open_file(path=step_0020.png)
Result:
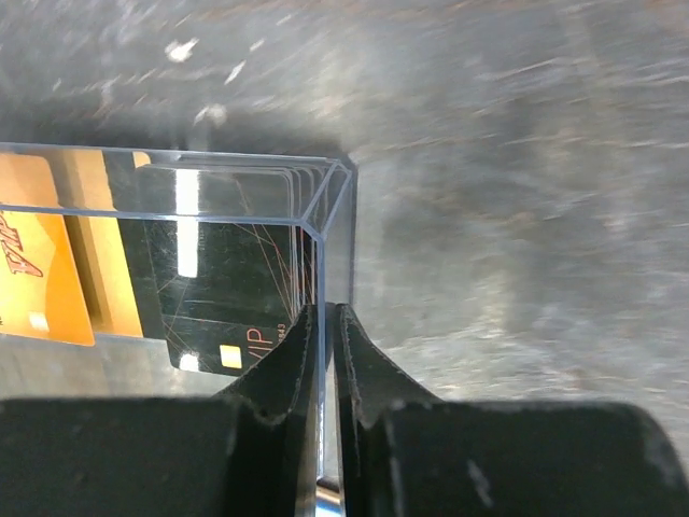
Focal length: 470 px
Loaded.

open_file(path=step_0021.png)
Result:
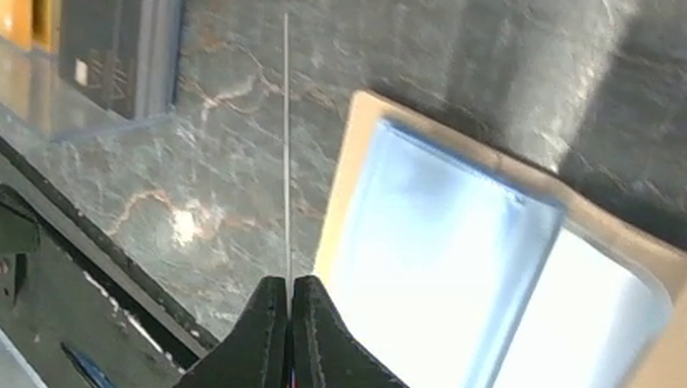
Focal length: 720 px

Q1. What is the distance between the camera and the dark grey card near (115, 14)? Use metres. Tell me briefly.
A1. Roughly 0.311 m from the viewpoint.

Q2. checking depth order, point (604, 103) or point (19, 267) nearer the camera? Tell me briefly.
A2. Looks like point (604, 103).

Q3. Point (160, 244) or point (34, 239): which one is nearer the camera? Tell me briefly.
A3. Point (34, 239), it seems.

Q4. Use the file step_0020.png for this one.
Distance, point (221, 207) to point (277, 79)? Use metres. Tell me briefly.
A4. Roughly 0.049 m.

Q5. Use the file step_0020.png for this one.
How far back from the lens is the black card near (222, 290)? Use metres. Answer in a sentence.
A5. The black card near (222, 290) sits about 0.180 m away.

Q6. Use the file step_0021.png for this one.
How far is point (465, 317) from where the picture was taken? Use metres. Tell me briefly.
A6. 0.234 m, roughly.

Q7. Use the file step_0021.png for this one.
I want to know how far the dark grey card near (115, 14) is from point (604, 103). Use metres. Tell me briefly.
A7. Roughly 0.211 m.

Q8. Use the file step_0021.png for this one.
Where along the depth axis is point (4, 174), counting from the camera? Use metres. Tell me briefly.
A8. About 0.477 m.

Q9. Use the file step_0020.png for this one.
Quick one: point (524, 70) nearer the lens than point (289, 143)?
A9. Yes

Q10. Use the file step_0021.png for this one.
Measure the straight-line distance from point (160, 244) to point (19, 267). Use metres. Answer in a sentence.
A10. I'd say 0.172 m.

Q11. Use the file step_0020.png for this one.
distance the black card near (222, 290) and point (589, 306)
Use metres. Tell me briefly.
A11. Straight line: 0.134 m.

